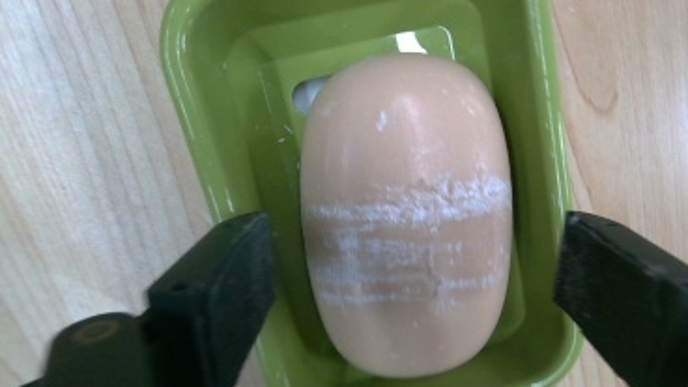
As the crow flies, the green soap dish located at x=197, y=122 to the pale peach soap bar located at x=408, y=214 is five centimetres.
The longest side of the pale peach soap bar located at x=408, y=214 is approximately eight centimetres.
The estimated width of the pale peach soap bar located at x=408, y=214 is five centimetres.
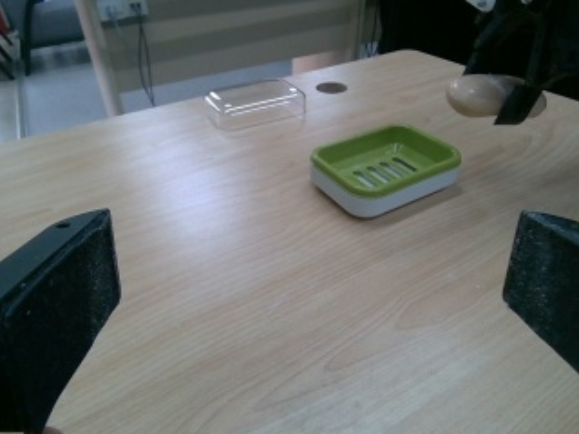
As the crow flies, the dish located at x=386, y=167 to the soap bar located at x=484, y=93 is eleven centimetres.
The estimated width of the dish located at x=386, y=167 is fourteen centimetres.
